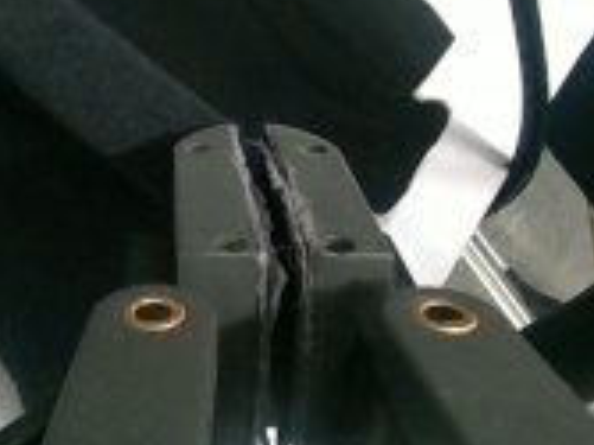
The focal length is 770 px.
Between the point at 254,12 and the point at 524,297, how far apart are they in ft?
4.641

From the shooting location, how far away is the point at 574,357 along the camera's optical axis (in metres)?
0.530

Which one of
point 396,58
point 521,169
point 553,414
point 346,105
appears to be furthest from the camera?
point 521,169

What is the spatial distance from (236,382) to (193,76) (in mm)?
176

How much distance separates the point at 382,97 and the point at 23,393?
0.174 metres

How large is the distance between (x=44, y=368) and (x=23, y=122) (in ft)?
0.210

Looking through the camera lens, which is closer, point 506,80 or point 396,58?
point 396,58

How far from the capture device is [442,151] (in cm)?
33.7

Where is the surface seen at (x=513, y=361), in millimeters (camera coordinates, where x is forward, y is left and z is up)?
(71, -18, -12)

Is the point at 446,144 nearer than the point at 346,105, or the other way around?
the point at 346,105

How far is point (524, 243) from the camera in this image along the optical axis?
1.683 m

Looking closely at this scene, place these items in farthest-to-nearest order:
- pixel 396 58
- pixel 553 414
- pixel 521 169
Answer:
1. pixel 521 169
2. pixel 396 58
3. pixel 553 414

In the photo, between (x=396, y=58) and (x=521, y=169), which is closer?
(x=396, y=58)

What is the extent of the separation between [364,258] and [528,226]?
1697mm

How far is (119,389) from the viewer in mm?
63

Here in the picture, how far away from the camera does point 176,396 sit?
0.063 meters

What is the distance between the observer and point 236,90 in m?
0.259

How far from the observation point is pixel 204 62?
0.830 feet

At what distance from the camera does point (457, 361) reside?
0.071 m

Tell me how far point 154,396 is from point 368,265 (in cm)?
3.0

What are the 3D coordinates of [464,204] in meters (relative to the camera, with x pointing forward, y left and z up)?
(0.334, -0.068, 0.008)

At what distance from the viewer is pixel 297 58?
279 millimetres

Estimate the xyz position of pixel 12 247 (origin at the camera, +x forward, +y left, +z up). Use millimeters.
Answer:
(188, 72, -7)
